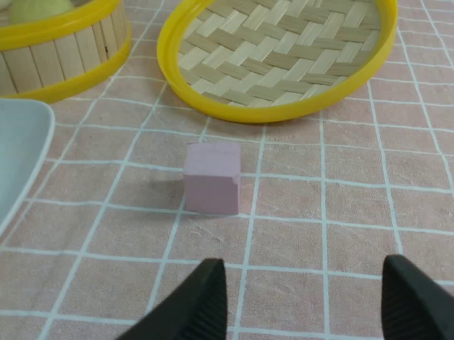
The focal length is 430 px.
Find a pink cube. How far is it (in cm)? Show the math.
Location: (213, 161)
Edges: (212, 142), (212, 213)
Size in the image = 213 - 142 = 71 px
Real size ≈ 4.7 cm
Depth = focal length * real size / size in the image = 430 * 4.7 / 71 = 28.5 cm
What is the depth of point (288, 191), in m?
0.305
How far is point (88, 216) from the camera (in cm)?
27.9
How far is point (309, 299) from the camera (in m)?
0.244
